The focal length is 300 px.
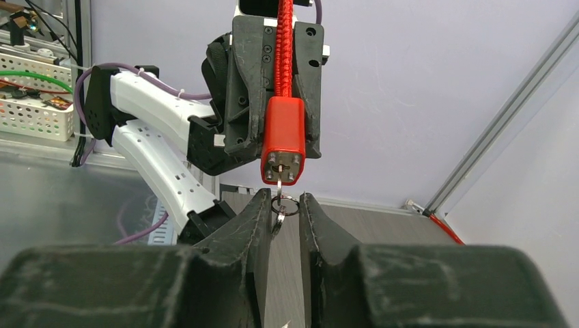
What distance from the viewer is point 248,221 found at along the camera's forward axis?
0.100 m

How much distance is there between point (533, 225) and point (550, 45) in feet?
1.486

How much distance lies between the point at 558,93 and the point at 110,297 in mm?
999

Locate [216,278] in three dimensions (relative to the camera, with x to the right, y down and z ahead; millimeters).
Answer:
(-12, 17, 45)

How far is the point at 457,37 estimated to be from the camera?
0.674 metres

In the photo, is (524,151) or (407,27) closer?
(407,27)

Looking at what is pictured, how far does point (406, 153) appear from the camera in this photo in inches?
33.65

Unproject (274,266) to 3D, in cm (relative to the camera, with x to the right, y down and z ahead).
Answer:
(-3.2, 19.7, 57.4)

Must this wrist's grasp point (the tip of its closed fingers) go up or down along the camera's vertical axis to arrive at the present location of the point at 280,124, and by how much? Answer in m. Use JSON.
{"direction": "up", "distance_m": 0.035}

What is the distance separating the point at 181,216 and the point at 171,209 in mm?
30

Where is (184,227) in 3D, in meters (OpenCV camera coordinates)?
(-0.151, 0.088, 0.417)

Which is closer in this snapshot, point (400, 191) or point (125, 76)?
point (125, 76)

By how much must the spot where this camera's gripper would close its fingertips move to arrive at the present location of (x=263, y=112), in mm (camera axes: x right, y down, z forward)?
(-12, -45, 11)

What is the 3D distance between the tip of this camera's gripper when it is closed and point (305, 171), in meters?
0.675

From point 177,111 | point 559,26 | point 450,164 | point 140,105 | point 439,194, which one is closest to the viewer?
point 177,111

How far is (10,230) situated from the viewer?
0.454 meters

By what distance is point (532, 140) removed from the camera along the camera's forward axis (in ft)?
2.522

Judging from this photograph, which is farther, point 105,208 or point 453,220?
point 453,220

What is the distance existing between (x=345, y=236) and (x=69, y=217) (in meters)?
0.582

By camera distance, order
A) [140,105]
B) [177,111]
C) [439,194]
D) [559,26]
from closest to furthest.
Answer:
[177,111] → [140,105] → [559,26] → [439,194]

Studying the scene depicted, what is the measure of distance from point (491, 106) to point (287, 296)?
0.745 meters

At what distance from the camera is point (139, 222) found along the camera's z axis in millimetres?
546

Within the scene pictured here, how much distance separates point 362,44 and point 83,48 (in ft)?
1.784

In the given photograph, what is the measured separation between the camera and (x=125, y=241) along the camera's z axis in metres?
0.503

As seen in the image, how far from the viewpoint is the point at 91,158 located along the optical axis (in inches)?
25.04

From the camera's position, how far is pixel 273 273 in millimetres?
560

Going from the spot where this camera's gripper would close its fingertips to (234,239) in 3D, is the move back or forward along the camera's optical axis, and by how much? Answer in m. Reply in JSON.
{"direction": "back", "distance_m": 0.065}
